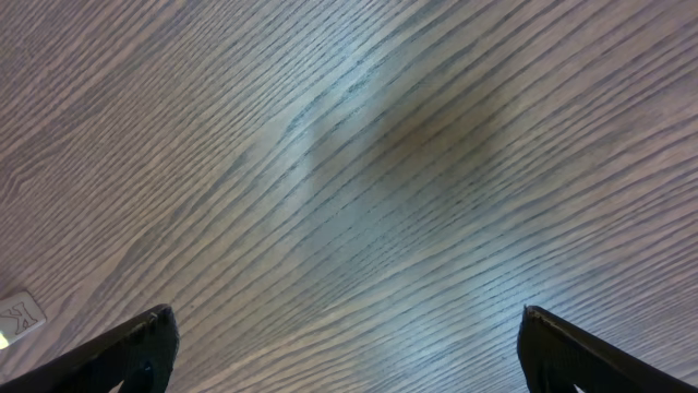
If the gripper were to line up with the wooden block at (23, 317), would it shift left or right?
left
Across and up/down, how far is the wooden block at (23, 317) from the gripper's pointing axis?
left by 25.0 cm / down by 12.8 cm
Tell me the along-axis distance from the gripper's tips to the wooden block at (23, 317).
13.4 cm
